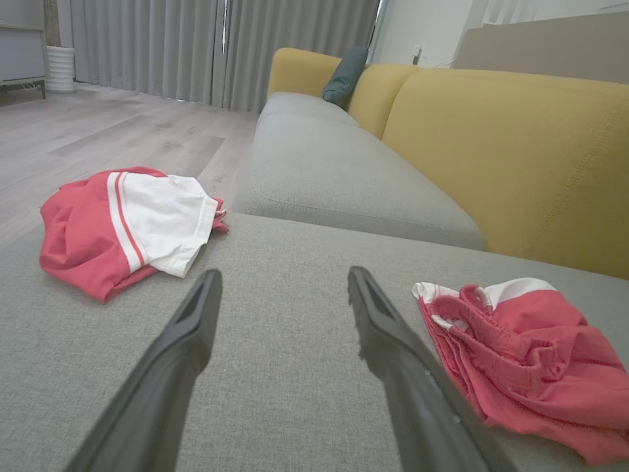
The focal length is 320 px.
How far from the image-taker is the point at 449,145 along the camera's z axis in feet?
3.384

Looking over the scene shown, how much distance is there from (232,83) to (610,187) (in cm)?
354.4

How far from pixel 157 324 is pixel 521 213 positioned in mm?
750

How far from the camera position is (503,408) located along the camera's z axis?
0.747 feet

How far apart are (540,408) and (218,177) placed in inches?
62.69

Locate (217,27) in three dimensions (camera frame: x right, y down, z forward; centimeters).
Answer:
(-98.4, -211.7, 319.8)

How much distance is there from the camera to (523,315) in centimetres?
30.1

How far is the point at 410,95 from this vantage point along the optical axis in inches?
55.25

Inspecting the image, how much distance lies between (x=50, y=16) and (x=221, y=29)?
1506 millimetres

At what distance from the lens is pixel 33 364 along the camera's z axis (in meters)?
0.193

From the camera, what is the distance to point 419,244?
499mm

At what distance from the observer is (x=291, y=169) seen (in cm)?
75.0

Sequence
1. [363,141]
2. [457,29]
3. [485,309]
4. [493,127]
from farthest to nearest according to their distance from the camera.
1. [457,29]
2. [363,141]
3. [493,127]
4. [485,309]

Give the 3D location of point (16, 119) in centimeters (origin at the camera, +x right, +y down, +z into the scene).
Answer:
(-182.3, -72.2, 175.8)

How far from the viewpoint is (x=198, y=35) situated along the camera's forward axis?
3.205m

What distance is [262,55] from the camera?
3.372 meters

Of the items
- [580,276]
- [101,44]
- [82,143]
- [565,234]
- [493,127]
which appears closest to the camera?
[580,276]

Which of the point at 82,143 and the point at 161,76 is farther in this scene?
the point at 161,76

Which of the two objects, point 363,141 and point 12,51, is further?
point 12,51

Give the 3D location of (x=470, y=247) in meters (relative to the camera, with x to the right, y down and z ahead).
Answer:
(0.341, 0.026, 0.736)

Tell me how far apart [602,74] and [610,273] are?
0.599 meters

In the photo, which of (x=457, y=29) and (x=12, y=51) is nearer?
(x=457, y=29)

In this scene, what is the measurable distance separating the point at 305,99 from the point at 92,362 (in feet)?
7.632
